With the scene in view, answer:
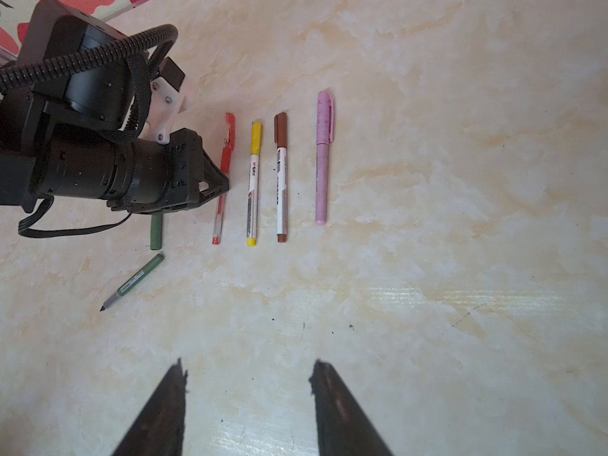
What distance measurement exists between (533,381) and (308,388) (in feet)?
0.558

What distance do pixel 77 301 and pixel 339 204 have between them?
405 mm

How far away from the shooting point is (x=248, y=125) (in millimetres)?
386

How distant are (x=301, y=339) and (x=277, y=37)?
1.109ft

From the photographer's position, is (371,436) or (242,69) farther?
(242,69)

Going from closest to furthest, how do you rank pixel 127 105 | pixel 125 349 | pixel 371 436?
pixel 371 436 → pixel 127 105 → pixel 125 349

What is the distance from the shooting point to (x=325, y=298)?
327 mm

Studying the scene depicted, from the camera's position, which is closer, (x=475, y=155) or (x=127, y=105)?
(x=127, y=105)

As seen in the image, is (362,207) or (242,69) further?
(242,69)

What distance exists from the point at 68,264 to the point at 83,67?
0.402 metres

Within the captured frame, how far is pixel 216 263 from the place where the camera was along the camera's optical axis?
370 millimetres

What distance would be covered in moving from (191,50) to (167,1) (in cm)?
12.9

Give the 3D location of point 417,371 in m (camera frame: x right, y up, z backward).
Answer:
(0.089, -0.109, -0.296)

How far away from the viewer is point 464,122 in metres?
0.312

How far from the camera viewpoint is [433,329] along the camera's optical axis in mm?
297

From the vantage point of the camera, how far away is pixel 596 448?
26.0 centimetres

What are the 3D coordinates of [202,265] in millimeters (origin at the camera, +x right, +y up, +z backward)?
(-124, -42, -376)

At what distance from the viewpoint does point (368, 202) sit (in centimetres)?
32.7

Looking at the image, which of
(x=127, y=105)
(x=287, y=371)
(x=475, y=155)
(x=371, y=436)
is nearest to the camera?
(x=371, y=436)

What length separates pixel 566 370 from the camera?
0.270 meters

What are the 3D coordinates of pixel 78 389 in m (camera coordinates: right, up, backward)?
(-0.308, -0.207, -0.407)

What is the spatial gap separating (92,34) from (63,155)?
0.080 metres

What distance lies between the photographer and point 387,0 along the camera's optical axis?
35.3 centimetres
